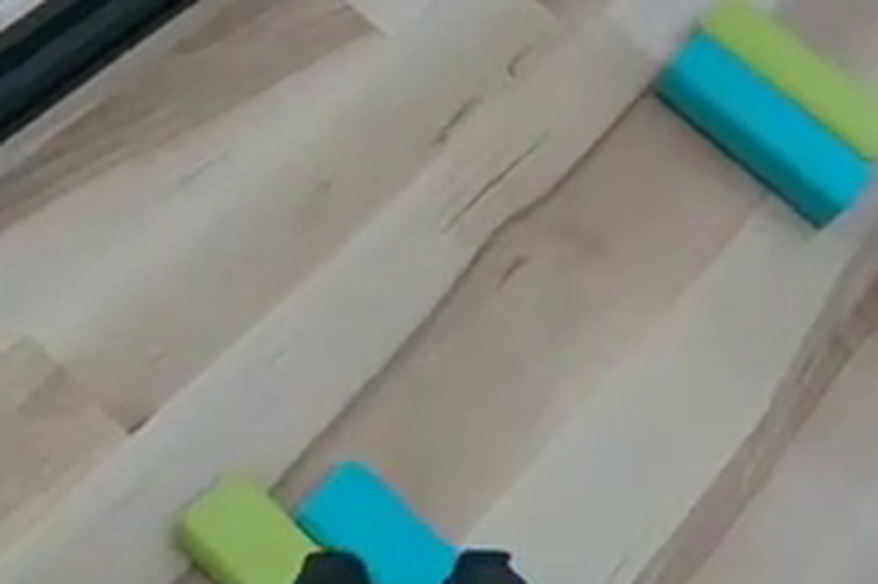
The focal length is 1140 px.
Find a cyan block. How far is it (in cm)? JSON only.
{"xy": [711, 89], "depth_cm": 38.3}
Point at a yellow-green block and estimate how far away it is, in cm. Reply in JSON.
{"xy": [753, 36], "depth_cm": 39.4}
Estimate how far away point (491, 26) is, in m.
0.396
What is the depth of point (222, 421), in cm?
32.7
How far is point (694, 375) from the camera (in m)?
0.356
